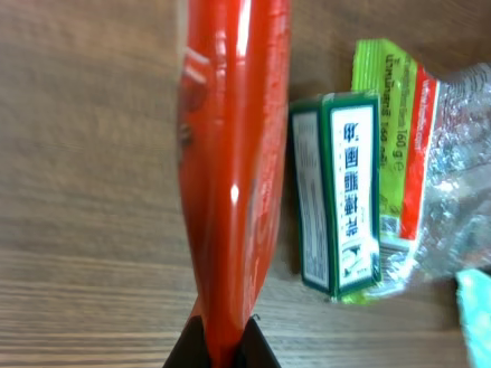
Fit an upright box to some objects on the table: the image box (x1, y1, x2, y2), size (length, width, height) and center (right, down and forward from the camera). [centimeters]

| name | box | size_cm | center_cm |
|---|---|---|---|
| green and white box | [289, 93, 381, 299] | [9.2, 3.4, 2.9] | [4.1, 0.5, 18.1] |

